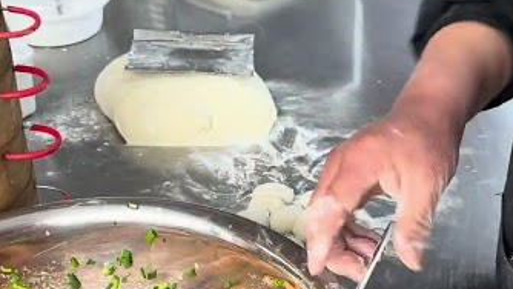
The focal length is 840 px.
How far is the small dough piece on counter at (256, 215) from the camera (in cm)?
138.6
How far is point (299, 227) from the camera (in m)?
1.330
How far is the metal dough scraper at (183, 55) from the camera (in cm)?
174.5
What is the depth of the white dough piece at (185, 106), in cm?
161.5
